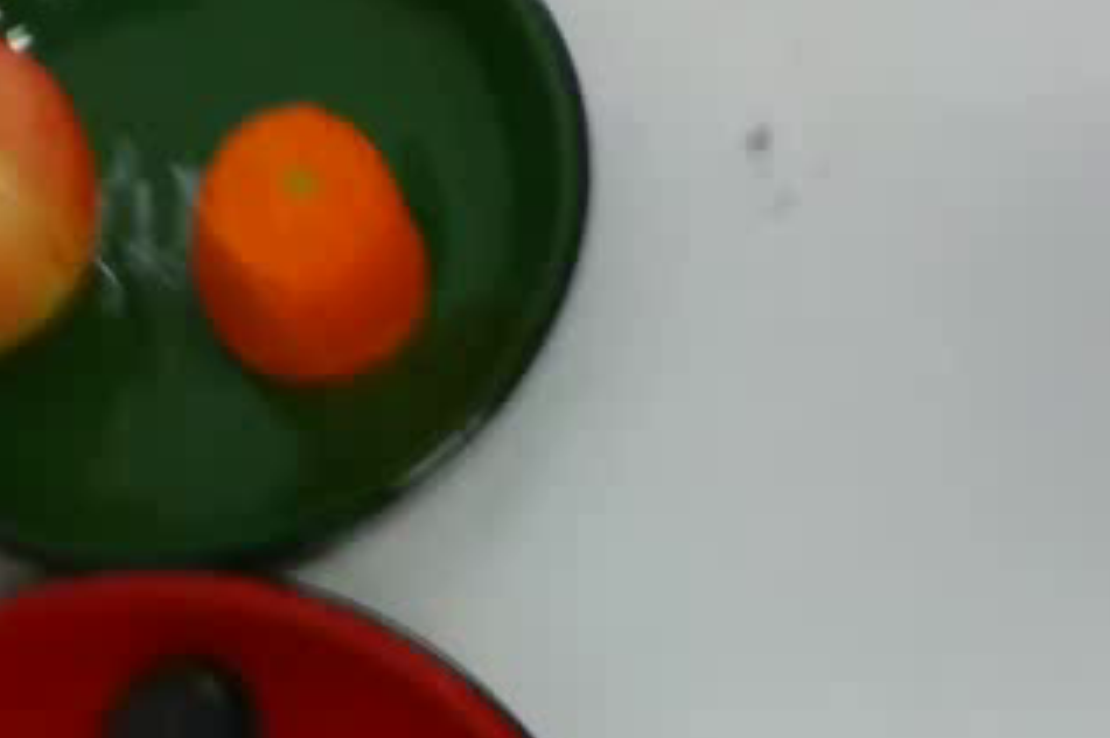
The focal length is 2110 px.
1. Edge to edge, how wide is the orange?
around 5.7 centimeters
2. camera to the orange distance pls
around 53.1 centimeters
